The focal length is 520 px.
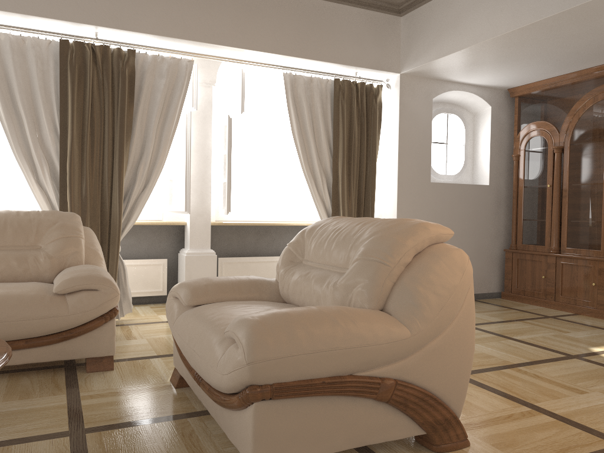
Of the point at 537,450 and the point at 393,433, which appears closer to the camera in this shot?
the point at 393,433

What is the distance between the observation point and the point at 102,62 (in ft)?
13.5

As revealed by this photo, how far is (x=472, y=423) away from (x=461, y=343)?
485mm

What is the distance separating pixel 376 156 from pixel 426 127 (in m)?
0.65

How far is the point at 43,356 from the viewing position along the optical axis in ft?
9.27

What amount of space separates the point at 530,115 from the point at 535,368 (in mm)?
3271

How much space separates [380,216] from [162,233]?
2.22 meters

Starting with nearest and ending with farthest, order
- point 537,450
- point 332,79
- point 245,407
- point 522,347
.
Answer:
point 245,407 < point 537,450 < point 522,347 < point 332,79

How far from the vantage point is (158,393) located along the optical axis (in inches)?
103

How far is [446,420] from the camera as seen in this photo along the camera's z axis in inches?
79.4

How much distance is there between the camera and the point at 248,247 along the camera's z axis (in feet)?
18.0

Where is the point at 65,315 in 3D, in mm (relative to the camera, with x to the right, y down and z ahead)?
(-1277, 482, 2820)

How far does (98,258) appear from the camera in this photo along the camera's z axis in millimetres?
3532

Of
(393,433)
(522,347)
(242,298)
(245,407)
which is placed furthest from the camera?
(522,347)

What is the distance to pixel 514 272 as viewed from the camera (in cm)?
564

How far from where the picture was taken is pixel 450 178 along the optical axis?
5.78 metres

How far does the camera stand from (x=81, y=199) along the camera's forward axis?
4.03 meters

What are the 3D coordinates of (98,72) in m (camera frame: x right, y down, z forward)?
(-1.59, -1.20, 4.10)

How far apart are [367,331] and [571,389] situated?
1584 millimetres

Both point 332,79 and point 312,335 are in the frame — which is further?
point 332,79

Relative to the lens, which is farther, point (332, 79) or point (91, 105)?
point (332, 79)

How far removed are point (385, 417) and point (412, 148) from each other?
148 inches

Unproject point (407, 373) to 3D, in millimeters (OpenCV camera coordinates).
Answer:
(394, 546, 1948)
